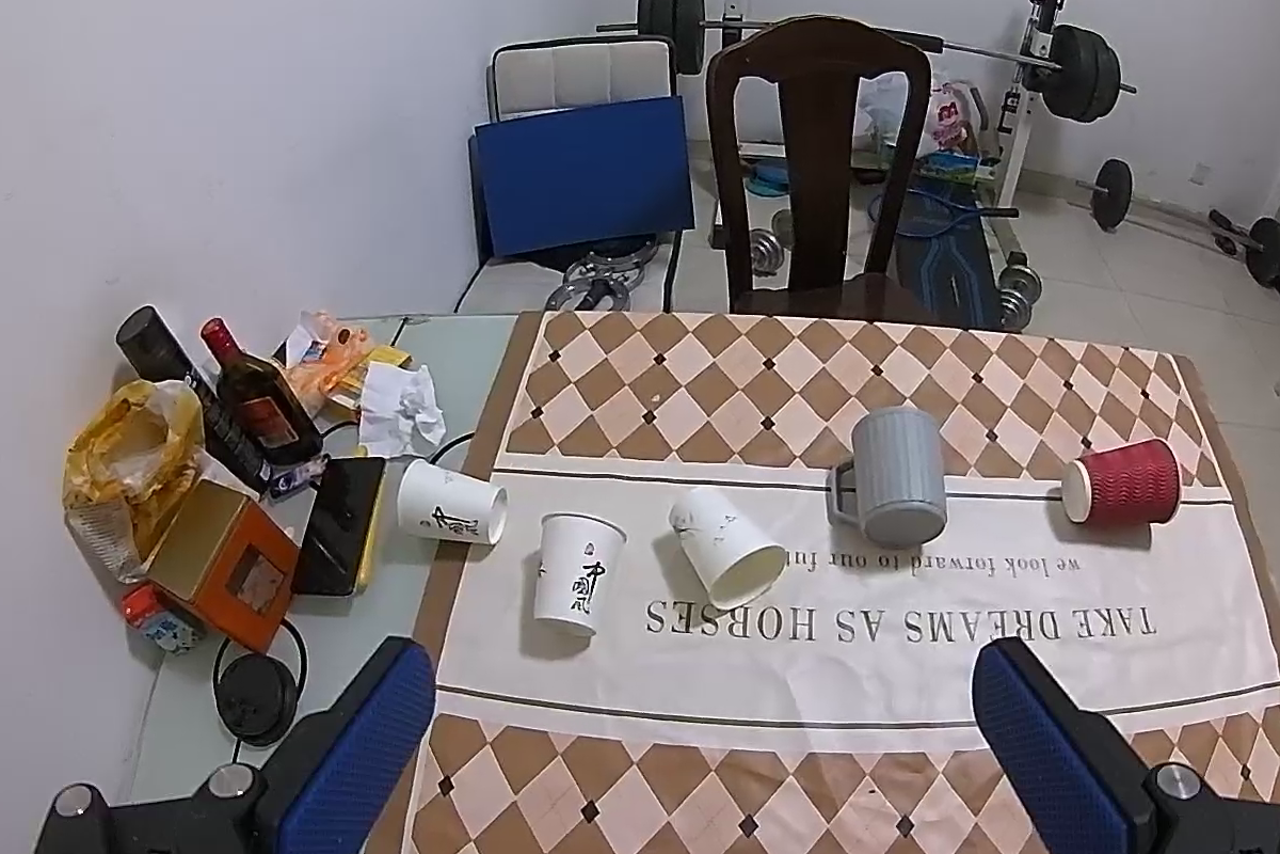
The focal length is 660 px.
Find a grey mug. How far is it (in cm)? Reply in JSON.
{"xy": [893, 474], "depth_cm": 54.6}
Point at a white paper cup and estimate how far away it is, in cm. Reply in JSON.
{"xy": [578, 570], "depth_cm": 51.8}
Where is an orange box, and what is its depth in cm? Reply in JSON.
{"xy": [226, 565], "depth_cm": 46.6}
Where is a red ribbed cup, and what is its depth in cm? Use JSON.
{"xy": [1122, 483], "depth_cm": 54.2}
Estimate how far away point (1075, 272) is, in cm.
203.7
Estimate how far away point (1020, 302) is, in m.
1.777
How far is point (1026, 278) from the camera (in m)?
1.828
